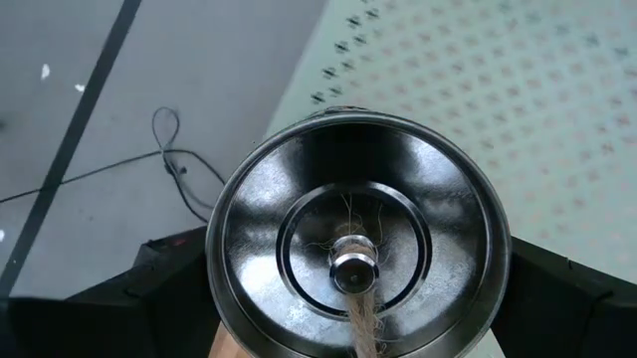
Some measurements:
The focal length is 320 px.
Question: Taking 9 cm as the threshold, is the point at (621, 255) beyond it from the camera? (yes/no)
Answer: Yes.

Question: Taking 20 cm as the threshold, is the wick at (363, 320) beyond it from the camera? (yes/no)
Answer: No.

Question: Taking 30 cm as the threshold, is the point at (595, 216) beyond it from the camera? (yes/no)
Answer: No.

